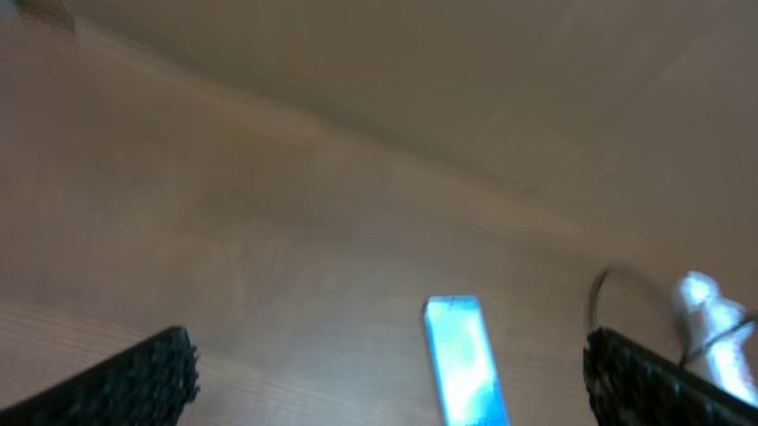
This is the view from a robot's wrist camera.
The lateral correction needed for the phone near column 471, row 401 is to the right.
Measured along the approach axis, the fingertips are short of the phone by 23 cm.
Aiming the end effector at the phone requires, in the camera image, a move down.
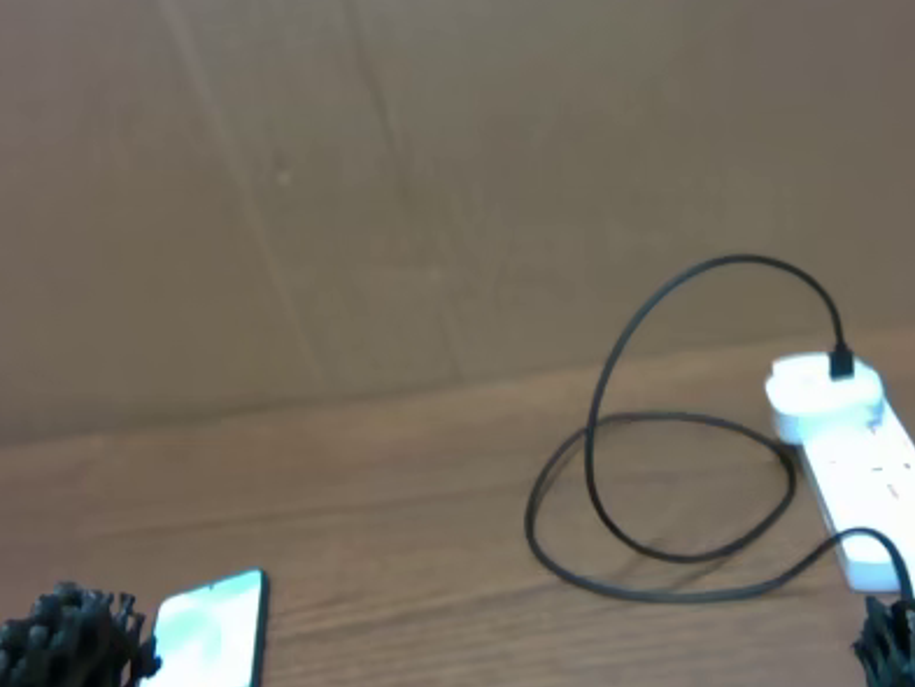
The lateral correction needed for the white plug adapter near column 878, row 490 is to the right.
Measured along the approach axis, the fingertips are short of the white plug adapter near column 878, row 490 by 29 cm.
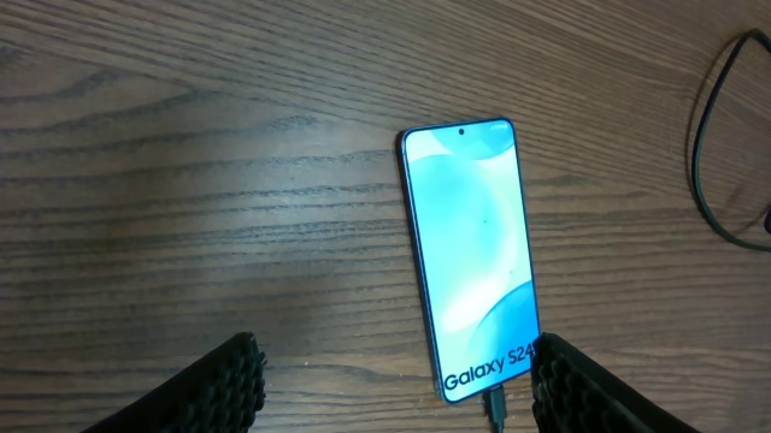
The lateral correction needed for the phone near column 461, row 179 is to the right.
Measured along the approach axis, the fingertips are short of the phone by 14 cm.
